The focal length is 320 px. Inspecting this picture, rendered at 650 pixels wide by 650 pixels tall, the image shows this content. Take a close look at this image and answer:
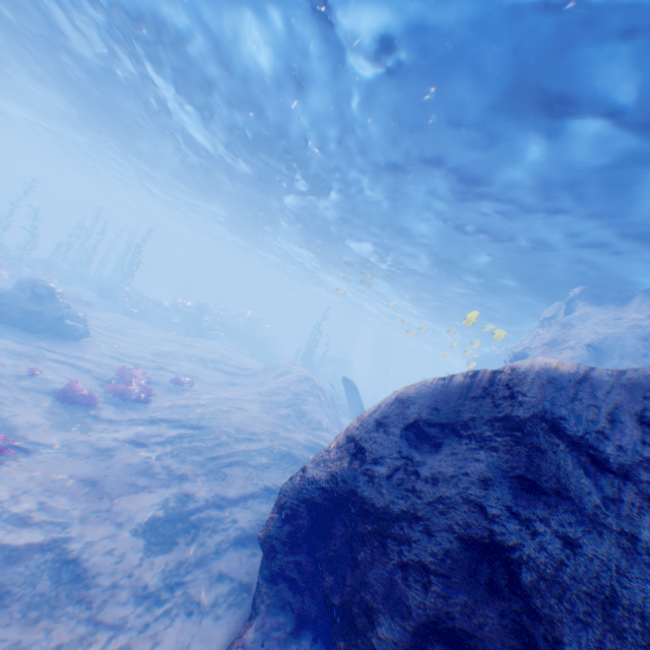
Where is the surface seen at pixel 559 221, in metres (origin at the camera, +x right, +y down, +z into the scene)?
(8.11, -3.57, 11.26)

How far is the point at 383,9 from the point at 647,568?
10181 mm

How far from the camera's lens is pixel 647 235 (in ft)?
32.8

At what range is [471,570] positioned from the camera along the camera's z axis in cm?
329

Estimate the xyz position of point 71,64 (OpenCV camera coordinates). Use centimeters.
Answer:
(-1304, -1340, 1672)

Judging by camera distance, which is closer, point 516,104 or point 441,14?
point 441,14

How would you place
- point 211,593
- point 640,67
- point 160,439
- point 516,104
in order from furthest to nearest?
1. point 160,439
2. point 516,104
3. point 640,67
4. point 211,593

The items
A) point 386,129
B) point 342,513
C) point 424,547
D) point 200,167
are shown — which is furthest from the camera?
point 200,167

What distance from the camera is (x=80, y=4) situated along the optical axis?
466 inches

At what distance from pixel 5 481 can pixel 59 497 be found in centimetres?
107

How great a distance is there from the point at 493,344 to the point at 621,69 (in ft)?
92.8

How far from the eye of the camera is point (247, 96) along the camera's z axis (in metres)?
12.6

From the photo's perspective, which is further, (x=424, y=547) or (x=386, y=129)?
(x=386, y=129)

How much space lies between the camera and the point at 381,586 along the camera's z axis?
376cm

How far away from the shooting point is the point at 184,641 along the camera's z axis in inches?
197

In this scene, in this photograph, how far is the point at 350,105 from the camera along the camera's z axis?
10.5 metres

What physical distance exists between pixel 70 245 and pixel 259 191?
21932 millimetres

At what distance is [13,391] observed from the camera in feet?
32.6

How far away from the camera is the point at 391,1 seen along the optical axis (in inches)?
276

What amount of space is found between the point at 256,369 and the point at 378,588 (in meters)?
20.1

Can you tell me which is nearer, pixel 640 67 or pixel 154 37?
pixel 640 67

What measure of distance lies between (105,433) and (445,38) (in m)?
13.5

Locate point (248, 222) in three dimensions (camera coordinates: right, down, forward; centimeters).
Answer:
(-751, -999, 3181)
